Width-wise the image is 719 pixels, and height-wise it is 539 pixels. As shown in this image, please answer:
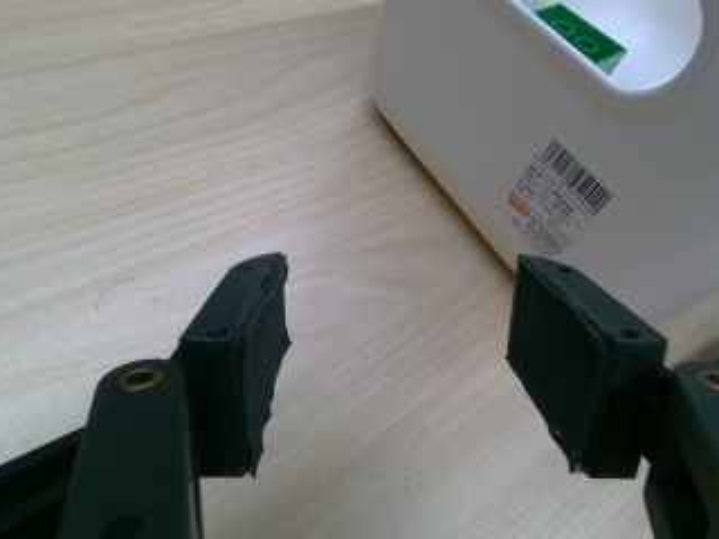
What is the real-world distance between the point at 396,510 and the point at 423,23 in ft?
0.523

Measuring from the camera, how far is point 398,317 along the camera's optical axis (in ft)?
0.571

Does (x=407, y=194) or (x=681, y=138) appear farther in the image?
(x=407, y=194)

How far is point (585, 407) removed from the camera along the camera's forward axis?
0.246ft

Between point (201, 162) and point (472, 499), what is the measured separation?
157mm

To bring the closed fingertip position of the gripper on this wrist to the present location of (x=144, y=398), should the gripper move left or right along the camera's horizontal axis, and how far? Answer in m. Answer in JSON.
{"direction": "left", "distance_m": 0.039}

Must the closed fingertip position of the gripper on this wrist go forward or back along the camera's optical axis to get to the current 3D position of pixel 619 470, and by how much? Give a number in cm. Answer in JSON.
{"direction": "back", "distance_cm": 3.7}

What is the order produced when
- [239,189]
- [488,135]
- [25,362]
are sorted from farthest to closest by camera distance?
[239,189] → [488,135] → [25,362]

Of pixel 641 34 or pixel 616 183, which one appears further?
pixel 641 34

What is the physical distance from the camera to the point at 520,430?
16.0cm

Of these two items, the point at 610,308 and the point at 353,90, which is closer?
the point at 610,308

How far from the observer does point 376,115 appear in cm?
23.3

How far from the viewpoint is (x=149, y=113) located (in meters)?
0.205

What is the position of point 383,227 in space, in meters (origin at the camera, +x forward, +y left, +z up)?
(0.196, -0.009, 0.017)

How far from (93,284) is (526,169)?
0.476 feet

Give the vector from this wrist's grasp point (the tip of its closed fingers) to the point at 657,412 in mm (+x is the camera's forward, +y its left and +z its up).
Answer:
(-44, -32, -14)

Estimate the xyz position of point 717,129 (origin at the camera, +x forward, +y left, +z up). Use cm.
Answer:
(10.7, -7.9, 3.1)

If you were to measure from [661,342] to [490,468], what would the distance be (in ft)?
0.319

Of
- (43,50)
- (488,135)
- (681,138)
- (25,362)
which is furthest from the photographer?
(43,50)

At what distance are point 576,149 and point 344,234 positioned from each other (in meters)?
0.088

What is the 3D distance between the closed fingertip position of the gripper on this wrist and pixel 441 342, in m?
0.065

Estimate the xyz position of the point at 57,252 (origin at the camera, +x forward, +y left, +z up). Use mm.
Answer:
(162, 102, 6)

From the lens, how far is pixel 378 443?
0.148 metres

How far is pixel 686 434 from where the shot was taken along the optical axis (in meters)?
0.061

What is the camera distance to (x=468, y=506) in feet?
0.471

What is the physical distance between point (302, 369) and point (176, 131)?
0.383ft

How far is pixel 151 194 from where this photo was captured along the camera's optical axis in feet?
0.599
